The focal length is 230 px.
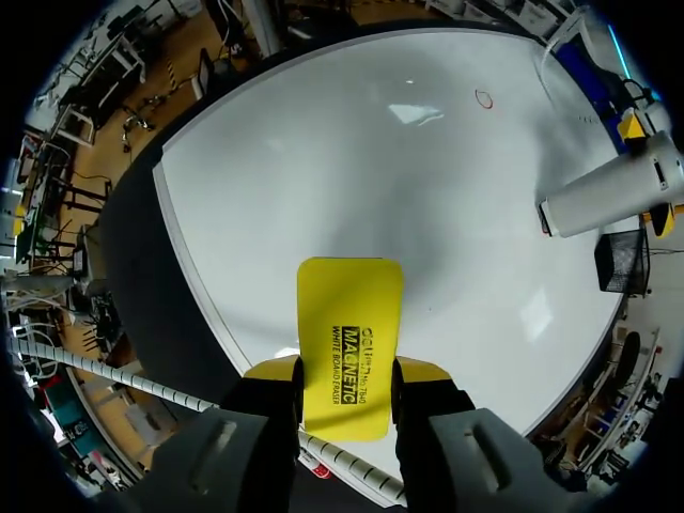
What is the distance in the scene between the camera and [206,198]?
0.178 metres

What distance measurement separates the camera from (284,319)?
0.176 m

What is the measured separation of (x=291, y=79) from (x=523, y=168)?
274 millimetres

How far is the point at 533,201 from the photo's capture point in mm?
178

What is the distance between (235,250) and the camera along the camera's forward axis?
17.7 centimetres

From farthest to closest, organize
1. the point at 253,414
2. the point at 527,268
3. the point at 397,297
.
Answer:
the point at 527,268 → the point at 397,297 → the point at 253,414

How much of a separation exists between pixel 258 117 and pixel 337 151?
9.5 centimetres

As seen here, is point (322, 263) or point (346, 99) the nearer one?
point (322, 263)

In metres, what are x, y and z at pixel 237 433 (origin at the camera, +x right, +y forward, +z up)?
(-0.033, 0.046, -0.051)

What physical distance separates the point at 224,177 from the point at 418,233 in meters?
0.181

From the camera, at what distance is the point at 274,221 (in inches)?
6.99

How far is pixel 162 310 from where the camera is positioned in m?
0.176

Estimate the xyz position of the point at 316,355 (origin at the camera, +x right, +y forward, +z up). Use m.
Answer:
(-0.014, 0.094, -0.042)

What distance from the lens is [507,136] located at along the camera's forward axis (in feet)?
0.587

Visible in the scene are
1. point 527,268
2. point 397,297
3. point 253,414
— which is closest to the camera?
point 253,414

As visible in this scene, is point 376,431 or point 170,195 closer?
point 376,431

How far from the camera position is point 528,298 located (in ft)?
0.577

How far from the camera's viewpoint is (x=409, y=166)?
17.8 centimetres

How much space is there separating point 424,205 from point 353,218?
62 mm

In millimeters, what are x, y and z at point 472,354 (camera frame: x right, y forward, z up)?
(117, 175, -87)

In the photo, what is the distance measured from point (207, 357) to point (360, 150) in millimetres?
241

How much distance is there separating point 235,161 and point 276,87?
0.099 meters
